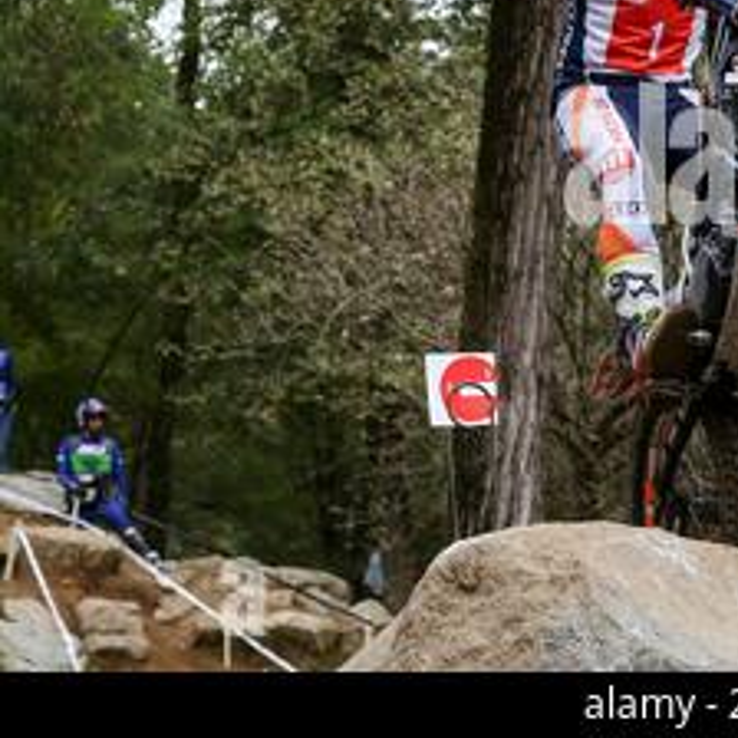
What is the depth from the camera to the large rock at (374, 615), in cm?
1942.2
